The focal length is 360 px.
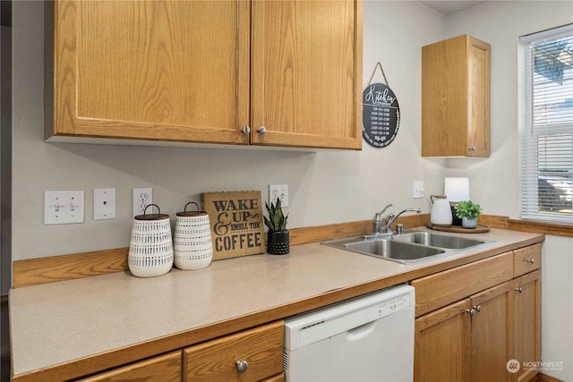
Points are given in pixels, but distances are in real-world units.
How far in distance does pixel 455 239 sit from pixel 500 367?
2.32ft

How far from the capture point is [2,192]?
1369 millimetres

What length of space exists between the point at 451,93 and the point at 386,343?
180cm

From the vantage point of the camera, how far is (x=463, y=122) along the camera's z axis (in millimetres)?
2357

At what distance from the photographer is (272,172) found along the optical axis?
1.82 m

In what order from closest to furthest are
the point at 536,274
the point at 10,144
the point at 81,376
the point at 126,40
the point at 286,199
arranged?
1. the point at 81,376
2. the point at 126,40
3. the point at 10,144
4. the point at 286,199
5. the point at 536,274

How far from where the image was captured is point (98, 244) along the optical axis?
1.35 m

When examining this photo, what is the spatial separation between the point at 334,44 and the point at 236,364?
131 cm

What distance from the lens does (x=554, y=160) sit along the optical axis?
7.47 feet

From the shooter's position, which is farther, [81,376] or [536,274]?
[536,274]

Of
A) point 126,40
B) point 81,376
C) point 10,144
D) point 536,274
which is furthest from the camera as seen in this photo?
point 536,274

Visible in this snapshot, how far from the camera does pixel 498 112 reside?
2.49 metres

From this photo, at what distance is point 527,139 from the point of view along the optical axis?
2.39 meters

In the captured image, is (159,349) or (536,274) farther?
(536,274)

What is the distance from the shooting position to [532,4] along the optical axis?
2312 mm

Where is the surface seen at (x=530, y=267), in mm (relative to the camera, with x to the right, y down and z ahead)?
(1440, 454, 2139)

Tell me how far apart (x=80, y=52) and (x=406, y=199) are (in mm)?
2092

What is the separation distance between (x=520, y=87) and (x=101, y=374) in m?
2.74

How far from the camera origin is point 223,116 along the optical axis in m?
1.28

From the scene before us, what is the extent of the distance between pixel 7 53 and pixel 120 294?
101 cm

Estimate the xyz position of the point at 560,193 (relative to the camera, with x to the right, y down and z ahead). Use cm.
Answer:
(170, 2, 225)

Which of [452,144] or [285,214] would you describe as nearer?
[285,214]

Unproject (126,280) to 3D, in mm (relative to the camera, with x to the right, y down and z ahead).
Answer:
(-562, 315, 1274)
